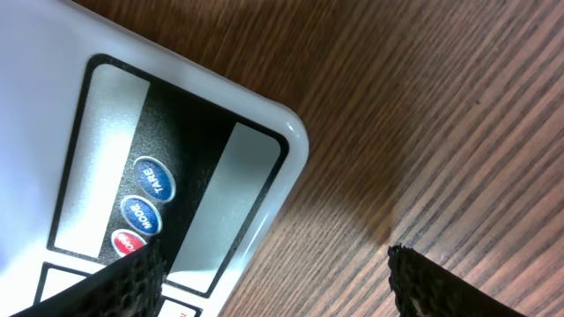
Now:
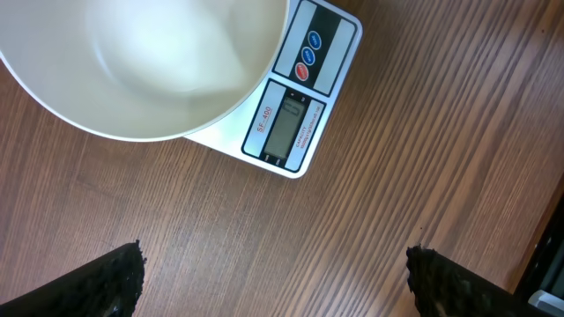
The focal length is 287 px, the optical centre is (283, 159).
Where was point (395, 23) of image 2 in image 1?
[421, 113]
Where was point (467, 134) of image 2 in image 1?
out of view
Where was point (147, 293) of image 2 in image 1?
out of view
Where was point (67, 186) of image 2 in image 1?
out of view
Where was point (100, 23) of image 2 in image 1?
out of view
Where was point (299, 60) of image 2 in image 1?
[118, 224]
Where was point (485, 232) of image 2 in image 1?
out of view
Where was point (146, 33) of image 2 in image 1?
out of view
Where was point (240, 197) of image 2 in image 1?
out of view
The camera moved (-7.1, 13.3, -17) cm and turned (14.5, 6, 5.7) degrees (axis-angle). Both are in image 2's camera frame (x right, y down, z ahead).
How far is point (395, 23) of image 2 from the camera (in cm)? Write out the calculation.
Match in image 1: (421, 113)
Lens distortion: small
With the camera's turn undone = (421, 113) rotated by (-14.5, -6, -5.7) degrees = (383, 175)
Shift in y = 175 − 23 = 152 px
Pixels from centre = 175 − 159 = 16 px
Depth = (focal length × move down − pixels from centre × move ahead) ÷ shift = (287 × 13.3 − 16 × (-17)) ÷ 152 = (3817.1 − (-272)) ÷ 152 = 4089.1 ÷ 152 = 26.9 cm
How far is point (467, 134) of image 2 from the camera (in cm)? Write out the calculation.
Match in image 1: out of view, so can't triangulate
Estimated depth ≈ 28.1 cm
